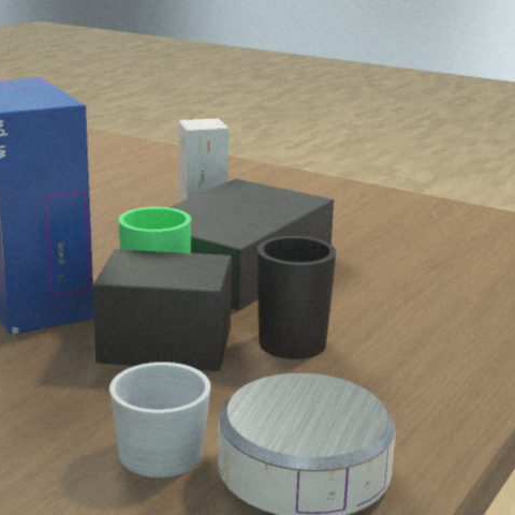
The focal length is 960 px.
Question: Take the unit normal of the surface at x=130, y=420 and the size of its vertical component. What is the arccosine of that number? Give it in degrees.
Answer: 85

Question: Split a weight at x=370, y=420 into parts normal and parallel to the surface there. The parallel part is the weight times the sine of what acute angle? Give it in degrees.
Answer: 0

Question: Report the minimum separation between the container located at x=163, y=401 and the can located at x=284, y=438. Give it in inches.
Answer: 0.3

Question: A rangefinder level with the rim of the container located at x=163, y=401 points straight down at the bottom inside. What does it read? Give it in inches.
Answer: 1.2

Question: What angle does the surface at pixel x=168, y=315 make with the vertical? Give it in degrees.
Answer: 0

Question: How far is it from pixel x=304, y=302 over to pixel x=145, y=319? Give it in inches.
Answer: 3.7

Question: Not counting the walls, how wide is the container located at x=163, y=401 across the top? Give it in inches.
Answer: 1.8

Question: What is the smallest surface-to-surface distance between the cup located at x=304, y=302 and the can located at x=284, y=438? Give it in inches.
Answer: 3.0

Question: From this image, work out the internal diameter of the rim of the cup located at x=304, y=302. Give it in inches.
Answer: 1.6

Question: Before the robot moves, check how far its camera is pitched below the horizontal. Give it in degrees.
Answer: 22

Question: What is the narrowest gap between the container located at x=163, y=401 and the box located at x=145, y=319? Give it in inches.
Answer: 2.5

